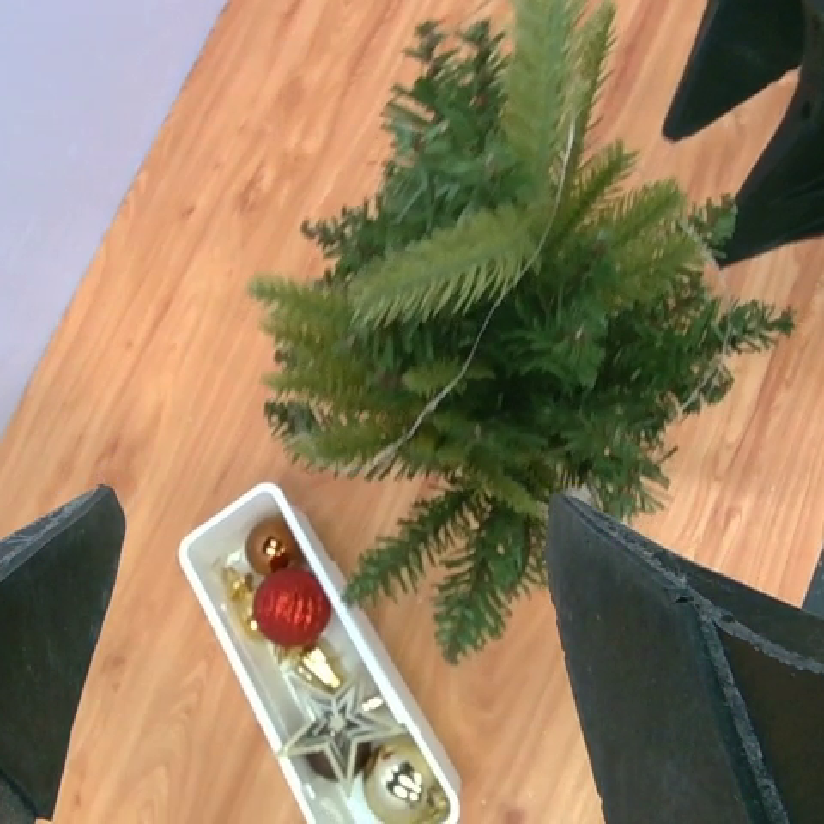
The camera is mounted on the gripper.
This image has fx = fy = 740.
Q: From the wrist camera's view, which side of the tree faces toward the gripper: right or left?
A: left
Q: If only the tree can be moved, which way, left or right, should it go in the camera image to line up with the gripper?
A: left
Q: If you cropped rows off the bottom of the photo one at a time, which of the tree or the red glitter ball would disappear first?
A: the red glitter ball
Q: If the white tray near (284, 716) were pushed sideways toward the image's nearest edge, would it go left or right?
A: left
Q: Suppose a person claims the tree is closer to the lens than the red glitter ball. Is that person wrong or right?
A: right
